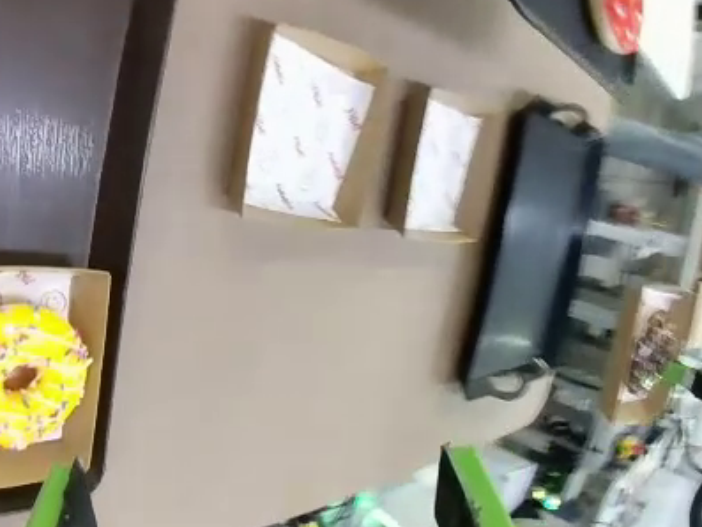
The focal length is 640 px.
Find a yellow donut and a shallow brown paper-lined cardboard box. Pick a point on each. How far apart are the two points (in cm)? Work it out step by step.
Yellow donut: at (20, 361), depth ≈ 35.5 cm
Shallow brown paper-lined cardboard box: at (358, 62), depth ≈ 51.0 cm
Difference across the image ≈ 31.2 cm
Depth difference = 51.0 − 35.5 = 15.5 cm
Distance = √(difference across the image² + depth difference²) = √(31.2² + 15.5²) = 34.8 cm
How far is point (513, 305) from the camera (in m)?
0.833
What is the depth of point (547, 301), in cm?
91.9
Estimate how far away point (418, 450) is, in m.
0.774
